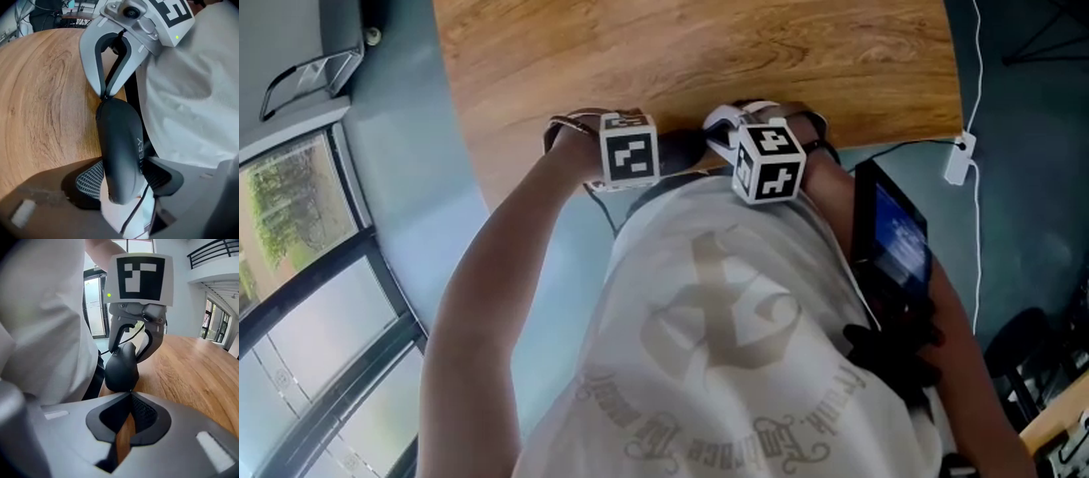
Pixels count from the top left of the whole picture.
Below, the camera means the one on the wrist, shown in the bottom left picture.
**Tell me how far into the scene the case at 121,370 sits, measured from the camera. (Unit: metres)**
0.124 m.

**Depth check: which is nearer the camera, the spot at pixel 101,334 or the spot at pixel 150,354?**
The spot at pixel 150,354.

**Report the point-to-point distance between the spot at pixel 193,341 and the case at 121,370. (Unit: metres)**
0.596 m.

**Would you say the spot at pixel 140,388 lies more than 0.3 m from where the camera is?**
No.

**Which is more close to camera, the spot at pixel 193,341 or the spot at pixel 171,351?**
The spot at pixel 171,351.

**If you measured straight from the spot at pixel 171,351 to the spot at pixel 101,334 with a ruler, what would you get in metres?**
2.785 m.

**How far does the spot at pixel 107,318 lie from the point of view of this shot in metres?**
2.328 m.

**Let me check the distance from the spot at pixel 107,318 to the spot at pixel 147,329. (Unit: metres)**
2.631 m.

